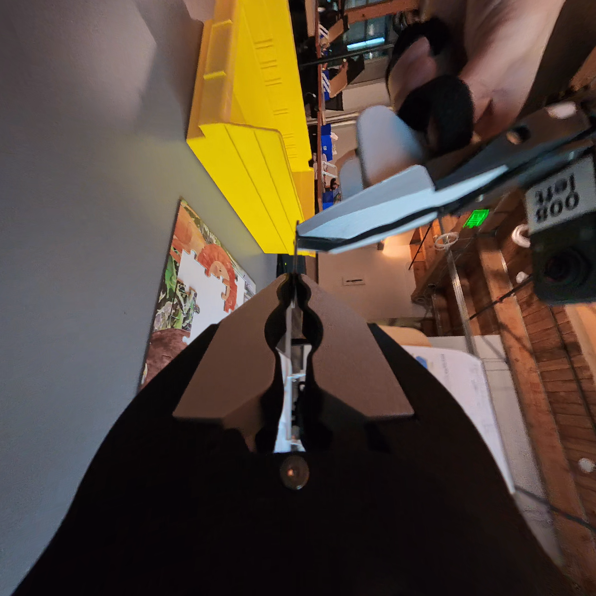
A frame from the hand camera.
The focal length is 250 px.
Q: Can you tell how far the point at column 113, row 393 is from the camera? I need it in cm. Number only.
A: 16.3
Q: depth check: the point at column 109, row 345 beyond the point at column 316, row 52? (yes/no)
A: no
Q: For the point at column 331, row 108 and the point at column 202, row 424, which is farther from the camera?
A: point at column 331, row 108
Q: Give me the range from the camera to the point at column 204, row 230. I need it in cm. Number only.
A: 28.4
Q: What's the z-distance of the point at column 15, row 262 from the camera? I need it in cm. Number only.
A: 11.8
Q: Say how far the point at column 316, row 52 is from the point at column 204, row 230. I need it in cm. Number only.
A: 387.1
